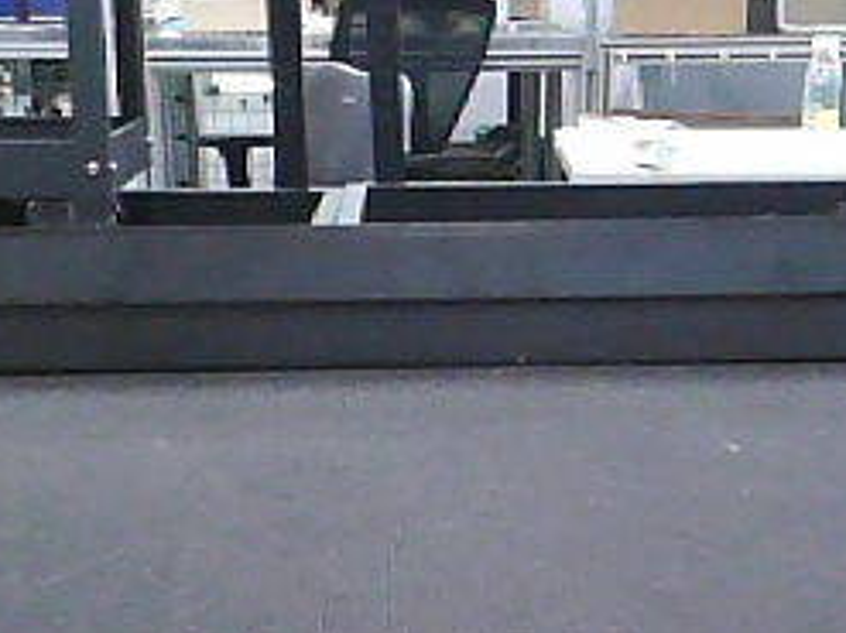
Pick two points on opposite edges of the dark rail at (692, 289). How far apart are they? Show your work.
Physical size ~ 8.1 cm
Edge pixels: (691, 219), (694, 359)
Size in the image = sqrt((694 - 691)**2 + (359 - 219)**2) = 140 px
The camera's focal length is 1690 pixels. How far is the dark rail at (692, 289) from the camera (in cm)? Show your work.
Distance = focal length * physical size / size in the image = 1690 * 8.1 / 140 = 97.8 cm
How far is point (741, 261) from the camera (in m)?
0.966
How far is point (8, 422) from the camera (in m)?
0.882
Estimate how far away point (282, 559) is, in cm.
68.9
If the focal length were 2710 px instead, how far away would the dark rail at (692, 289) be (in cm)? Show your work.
Distance = focal length * physical size / size in the image = 2710 * 8.1 / 140 = 156.8 cm
